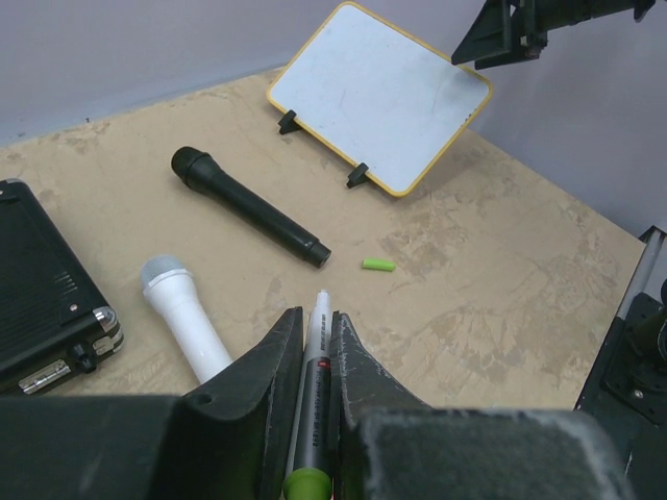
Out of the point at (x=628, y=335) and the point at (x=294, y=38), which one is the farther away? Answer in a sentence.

In terms of distance to the camera, between the point at (x=628, y=335) and the point at (x=294, y=38) the larger belongs to the point at (x=294, y=38).

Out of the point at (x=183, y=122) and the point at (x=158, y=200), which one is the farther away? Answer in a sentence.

In terms of distance to the camera, between the point at (x=183, y=122) and the point at (x=158, y=200) the larger belongs to the point at (x=183, y=122).

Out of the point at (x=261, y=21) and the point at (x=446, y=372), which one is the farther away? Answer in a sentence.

In terms of distance to the camera, between the point at (x=261, y=21) and the point at (x=446, y=372) the larger belongs to the point at (x=261, y=21).

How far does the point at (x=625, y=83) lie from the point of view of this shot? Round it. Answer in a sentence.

The point at (x=625, y=83) lies at roughly 63 centimetres from the camera.

